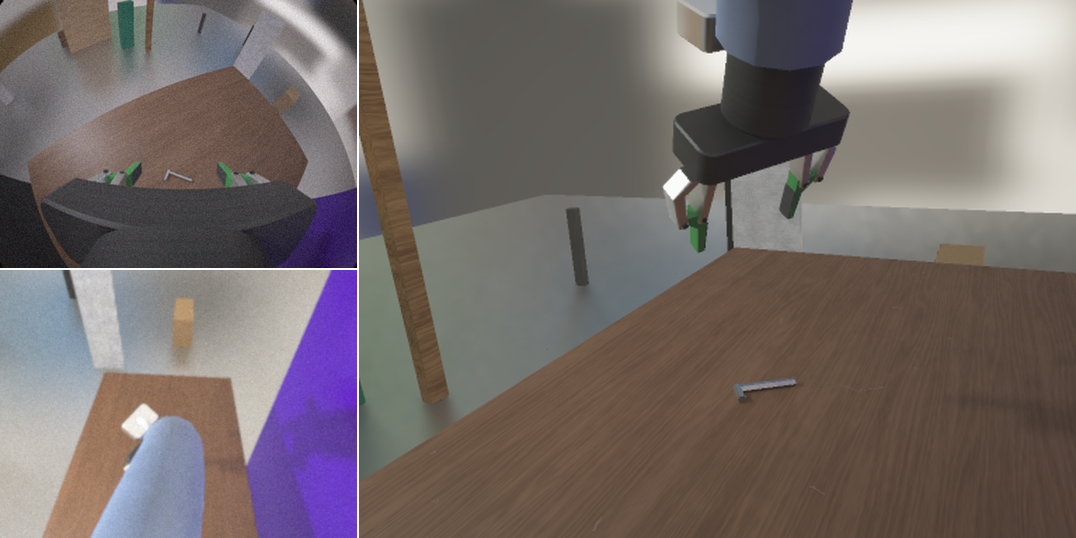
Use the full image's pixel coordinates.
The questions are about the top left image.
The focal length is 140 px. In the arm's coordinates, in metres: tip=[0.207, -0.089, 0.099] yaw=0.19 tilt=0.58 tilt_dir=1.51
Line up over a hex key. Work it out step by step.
Hex key: pixel (176, 175)
Going straight down, the gripper lands at: (166, 181)
Error right in the picture ≈ 0.020 m
Error up in the picture ≈ 0.013 m
Picture right, in the arm's axes = (cos(yaw), sin(yaw)) = (cos(0.19), sin(0.19)) = (0.982, 0.189)
Picture up, in the arm's axes = (-sin(yaw), cos(yaw)) = (-0.189, 0.982)
Move = error right × picture right + error up × picture up = 0.020 × (0.982, 0.189) + 0.013 × (-0.189, 0.982) = (0.017, 0.017) m
Goal = tip + move = (0.207, -0.089) + (0.017, 0.017) = (0.224, -0.072) m
Distance to move = √(0.017² + 0.017²) = 0.024 m
Lined up already (within 0.02 m)? 0.024 ≥ 0.02, so no
